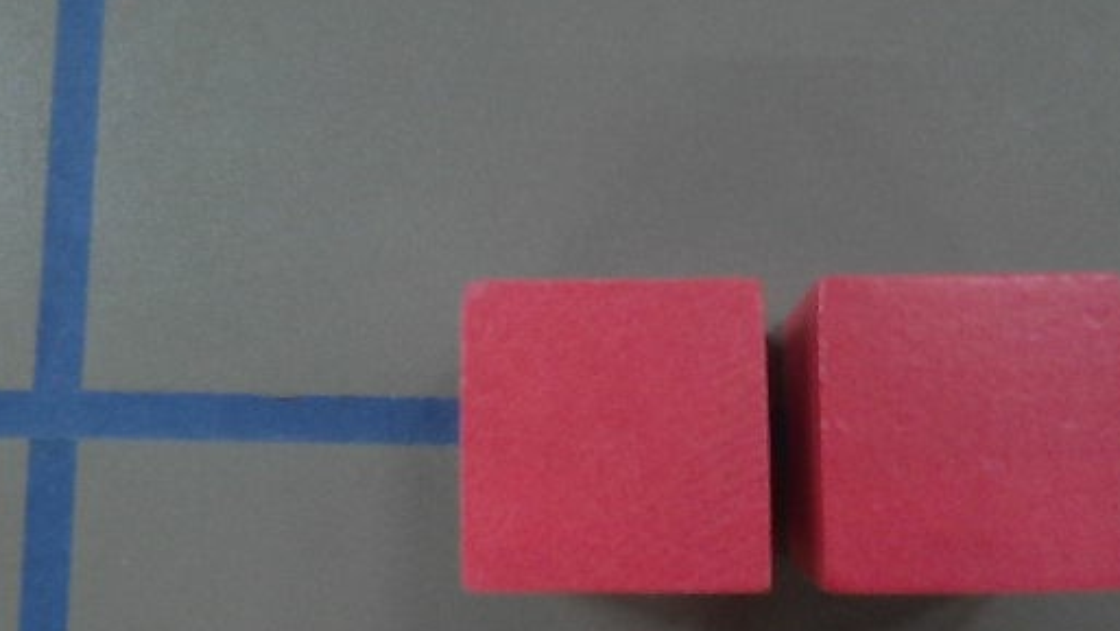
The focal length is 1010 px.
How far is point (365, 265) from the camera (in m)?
0.215
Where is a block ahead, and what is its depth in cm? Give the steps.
Location: (961, 407)
Endpoints: (958, 277), (965, 593)
Apparent size = sqrt((965 - 958)**2 + (593 - 277)**2) = 316 px
True size ~ 5.1 cm
Distance from the camera = focal length * true size / apparent size = 1010 * 5.1 / 316 = 16.3 cm
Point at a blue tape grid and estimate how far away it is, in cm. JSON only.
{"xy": [55, 413], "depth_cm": 21.2}
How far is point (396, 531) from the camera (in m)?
0.211
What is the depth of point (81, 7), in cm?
21.8
